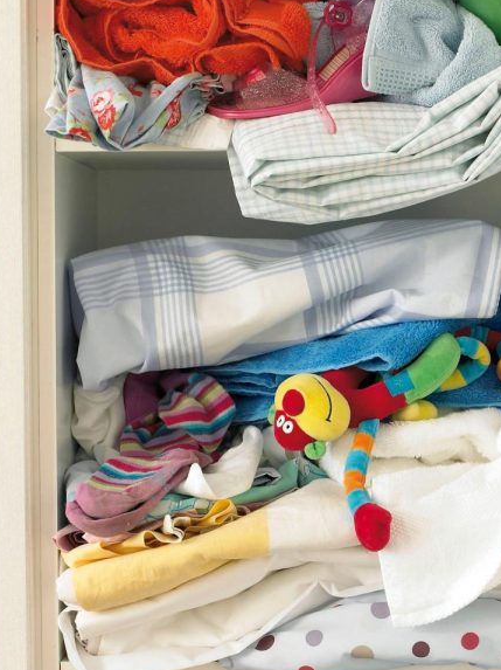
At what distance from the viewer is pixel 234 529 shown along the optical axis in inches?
40.3

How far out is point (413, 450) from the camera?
1.07 metres

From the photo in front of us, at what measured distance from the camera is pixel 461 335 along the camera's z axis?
1.12m

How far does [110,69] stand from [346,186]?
256 millimetres

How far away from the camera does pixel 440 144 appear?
102cm

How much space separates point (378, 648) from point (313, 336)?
32 centimetres

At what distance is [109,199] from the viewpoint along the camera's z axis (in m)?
1.33

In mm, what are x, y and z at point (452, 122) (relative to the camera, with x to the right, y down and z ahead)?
(192, -202, 1010)

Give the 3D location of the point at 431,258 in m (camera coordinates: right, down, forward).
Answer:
(0.19, -0.08, 1.09)

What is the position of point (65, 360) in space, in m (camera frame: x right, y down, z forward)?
(-0.19, 0.03, 1.13)

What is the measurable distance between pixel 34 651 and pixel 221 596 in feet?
0.61

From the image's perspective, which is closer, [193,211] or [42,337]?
[42,337]

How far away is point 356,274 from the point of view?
109 cm

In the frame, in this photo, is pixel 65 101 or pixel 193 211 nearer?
pixel 65 101

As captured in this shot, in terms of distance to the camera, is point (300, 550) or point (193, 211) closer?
point (300, 550)

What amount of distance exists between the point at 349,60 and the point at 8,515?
55 cm

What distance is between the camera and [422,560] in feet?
3.29

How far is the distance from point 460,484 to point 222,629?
0.92 ft

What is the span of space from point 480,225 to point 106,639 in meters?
0.56

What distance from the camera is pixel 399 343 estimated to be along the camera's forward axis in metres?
1.07

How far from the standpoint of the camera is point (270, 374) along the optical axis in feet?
3.73
